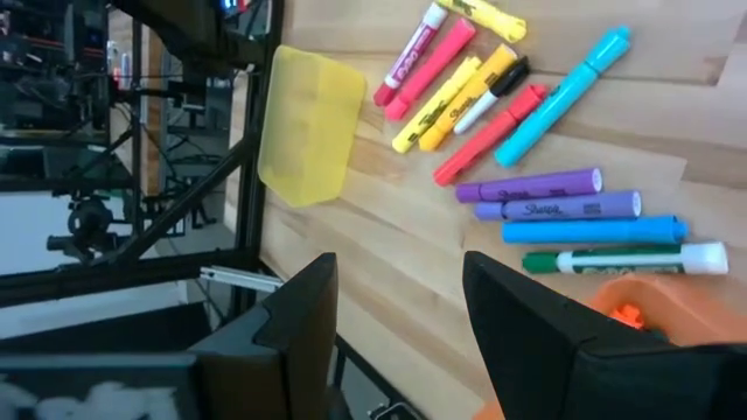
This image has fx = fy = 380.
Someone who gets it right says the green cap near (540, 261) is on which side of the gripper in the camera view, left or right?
right
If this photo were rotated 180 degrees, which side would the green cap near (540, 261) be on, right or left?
left
